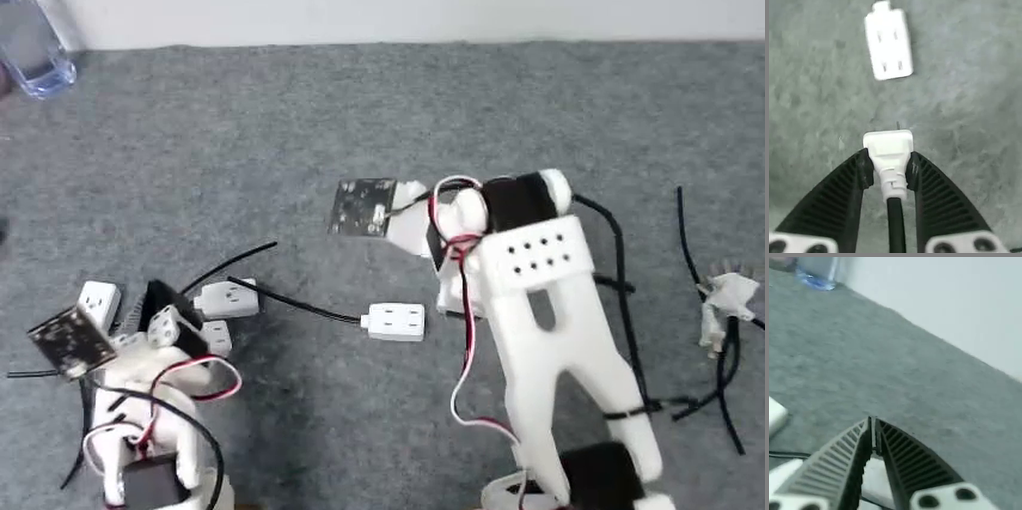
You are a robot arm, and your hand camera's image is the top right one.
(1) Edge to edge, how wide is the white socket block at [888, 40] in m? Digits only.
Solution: 0.035
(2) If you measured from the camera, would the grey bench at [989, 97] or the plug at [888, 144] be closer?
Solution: plug
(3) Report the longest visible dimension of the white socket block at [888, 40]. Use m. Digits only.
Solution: 0.061
